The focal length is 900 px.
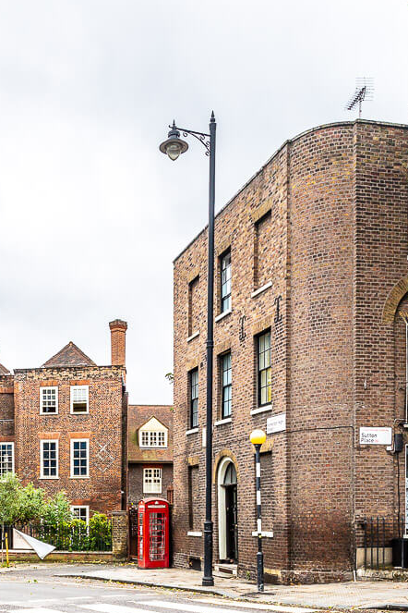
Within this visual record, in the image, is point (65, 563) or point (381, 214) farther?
point (65, 563)

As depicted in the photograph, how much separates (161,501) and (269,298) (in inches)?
371

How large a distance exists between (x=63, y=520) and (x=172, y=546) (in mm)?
10591

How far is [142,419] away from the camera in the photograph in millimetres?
58797

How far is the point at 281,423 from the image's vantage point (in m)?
20.8

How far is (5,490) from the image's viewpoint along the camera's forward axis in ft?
126

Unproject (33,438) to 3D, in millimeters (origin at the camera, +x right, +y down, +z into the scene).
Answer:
(-8989, 6964, 47881)

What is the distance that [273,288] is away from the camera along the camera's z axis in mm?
21897

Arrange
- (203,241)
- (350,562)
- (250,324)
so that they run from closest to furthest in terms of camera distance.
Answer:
(350,562), (250,324), (203,241)

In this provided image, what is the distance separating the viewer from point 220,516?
2526cm

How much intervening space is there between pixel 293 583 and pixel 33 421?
100 feet

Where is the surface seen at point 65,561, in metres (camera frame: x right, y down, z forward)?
(-5.31, 9.73, 34.77)

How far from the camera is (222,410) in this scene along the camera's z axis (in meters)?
26.2

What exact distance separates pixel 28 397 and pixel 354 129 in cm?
3211

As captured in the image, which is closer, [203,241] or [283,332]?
[283,332]

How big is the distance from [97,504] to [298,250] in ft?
97.0

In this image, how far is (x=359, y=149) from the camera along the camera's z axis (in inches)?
786

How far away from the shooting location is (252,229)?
23.7m

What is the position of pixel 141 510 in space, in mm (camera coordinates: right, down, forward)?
(-1965, 6437, 28641)

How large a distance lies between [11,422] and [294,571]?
32.0 metres

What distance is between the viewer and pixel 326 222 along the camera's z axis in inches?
795

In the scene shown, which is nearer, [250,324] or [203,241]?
[250,324]

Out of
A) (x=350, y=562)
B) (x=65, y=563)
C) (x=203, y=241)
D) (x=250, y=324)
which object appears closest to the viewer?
(x=350, y=562)
